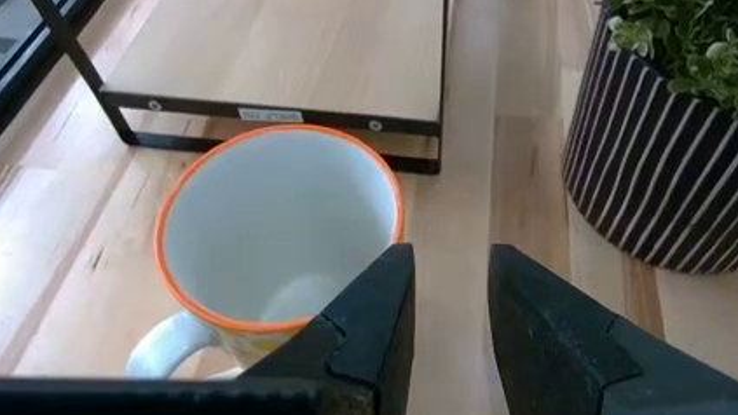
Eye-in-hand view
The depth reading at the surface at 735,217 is 242 mm.
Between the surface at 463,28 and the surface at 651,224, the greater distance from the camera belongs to the surface at 463,28.
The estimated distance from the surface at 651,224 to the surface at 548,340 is 229 mm.
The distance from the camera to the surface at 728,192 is 230 mm.
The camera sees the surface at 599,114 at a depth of 260 mm.
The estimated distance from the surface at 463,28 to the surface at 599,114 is 186 mm.
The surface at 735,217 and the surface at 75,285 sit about 330 mm from each other.
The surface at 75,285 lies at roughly 314 mm from the camera.
